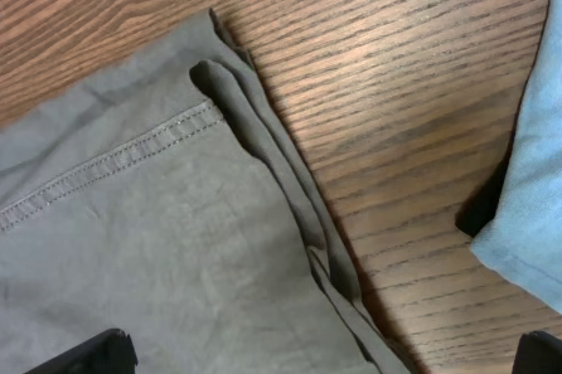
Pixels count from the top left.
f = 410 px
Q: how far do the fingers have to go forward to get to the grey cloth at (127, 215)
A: 12.1 centimeters
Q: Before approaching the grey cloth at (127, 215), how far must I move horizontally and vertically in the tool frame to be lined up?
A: left: 10.5 centimeters; down: 2.5 centimeters
